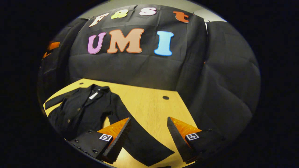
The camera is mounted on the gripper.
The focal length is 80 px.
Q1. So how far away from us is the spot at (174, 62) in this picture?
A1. ~66.9 centimetres

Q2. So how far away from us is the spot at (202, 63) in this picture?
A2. ~68.8 centimetres

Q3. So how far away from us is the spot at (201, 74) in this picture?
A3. ~74.0 centimetres

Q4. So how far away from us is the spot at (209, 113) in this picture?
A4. ~57.2 centimetres

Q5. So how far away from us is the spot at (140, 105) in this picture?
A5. ~44.9 centimetres

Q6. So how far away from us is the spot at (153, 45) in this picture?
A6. ~60.5 centimetres

